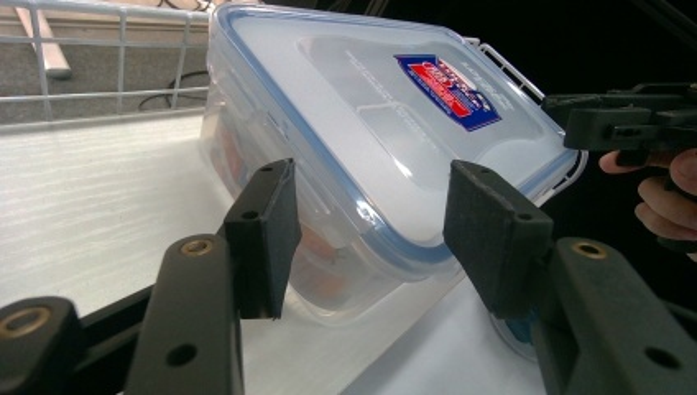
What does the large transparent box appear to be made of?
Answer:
The box appears to be made of clear plastic.
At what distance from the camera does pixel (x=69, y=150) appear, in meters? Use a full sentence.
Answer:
Measured from the camera, pixel (x=69, y=150) is 0.146 m away.
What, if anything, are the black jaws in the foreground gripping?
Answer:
Nothing; they appear open
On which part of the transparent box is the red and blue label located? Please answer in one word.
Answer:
Lid
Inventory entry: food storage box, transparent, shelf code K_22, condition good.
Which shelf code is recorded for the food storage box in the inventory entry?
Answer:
K_22
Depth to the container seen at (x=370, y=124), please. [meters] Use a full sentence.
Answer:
The camera is separated from the container seen at (x=370, y=124) by 0.138 m.
